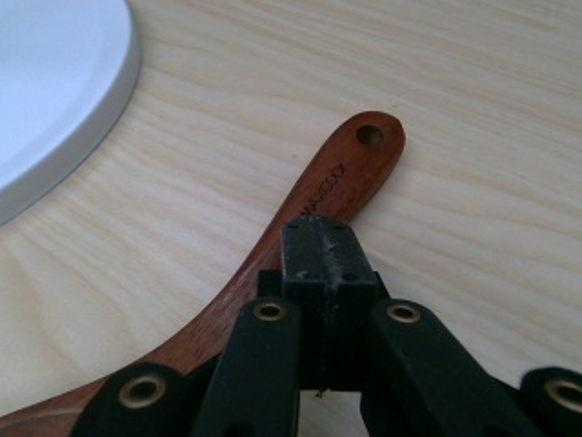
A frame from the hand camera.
(1) What's the camera depth reading for point [51, 390]?
Solution: It's 99 millimetres away.
(2) Can you tell how far point [388, 264] is from the camera?
Solution: Somewhere near 123 millimetres.
(3) For my depth test, please say which of point [42, 357] and point [55, 91] is the farther object.
Solution: The more distant is point [55, 91].
(4) I'm checking: point [391, 199] further than 330 millimetres from the camera? Reply YES or NO.
Solution: NO
(5) Is it the case that point [404, 99] lies farther from the camera than point [339, 148]? Reply YES or NO.
Solution: YES
(6) How far does point [391, 199] sit from point [339, 148]?
Solution: Just about 32 millimetres.
(7) What's the as-the-crow-flies distance from point [404, 99] to point [51, 390]?
Solution: That's roughly 159 millimetres.
